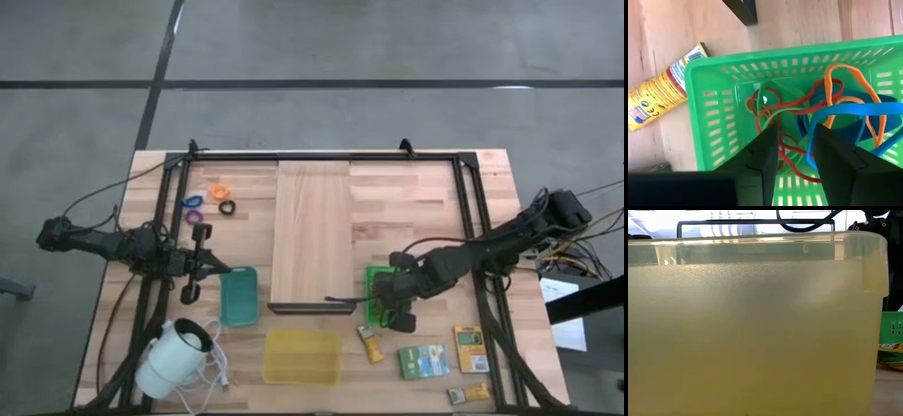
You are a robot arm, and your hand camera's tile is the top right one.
The depth at the yellow packet at column 653, row 94 is 6 inches.
The distance from the camera to the surface at column 758, row 47 is 7 inches.
From the lens, the surface at column 821, row 24 is about 6 inches away.
The range from the camera to the surface at column 747, row 43 is 7 inches.
